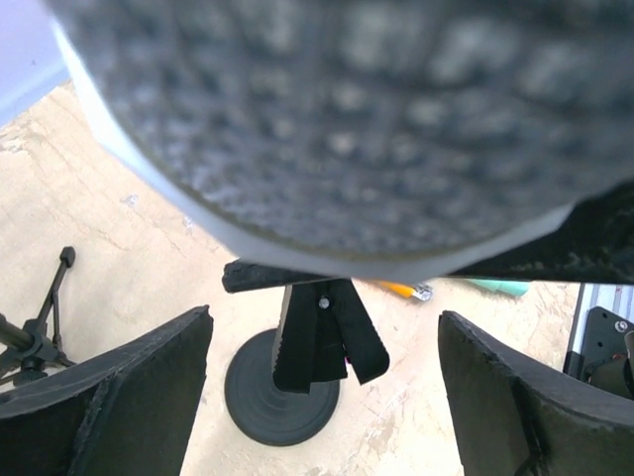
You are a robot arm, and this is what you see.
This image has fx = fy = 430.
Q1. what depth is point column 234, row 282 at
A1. 9.4 cm

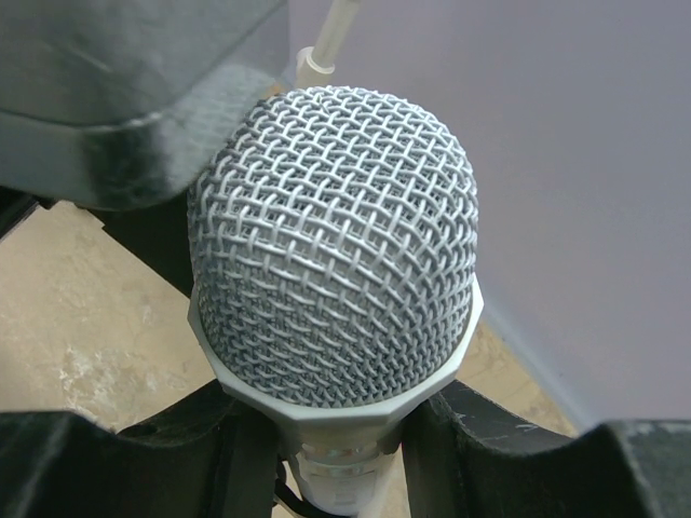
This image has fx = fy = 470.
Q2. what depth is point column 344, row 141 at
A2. 6.9 cm

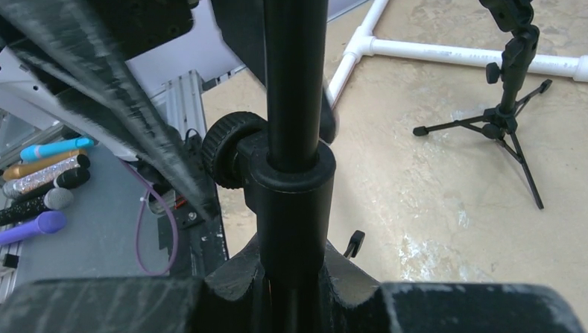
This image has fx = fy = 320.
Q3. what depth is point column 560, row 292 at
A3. 34.9 cm

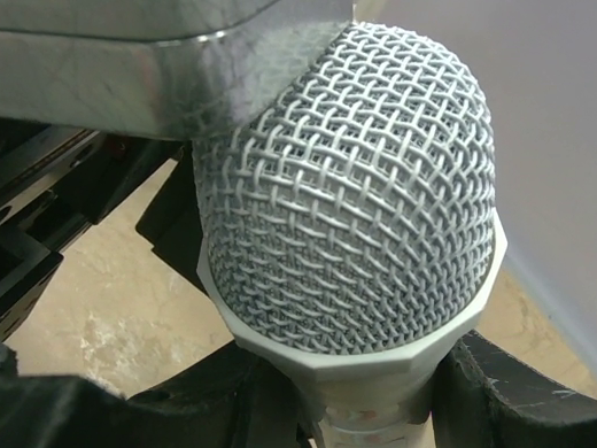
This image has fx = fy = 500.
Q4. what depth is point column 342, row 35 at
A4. 7.5 cm

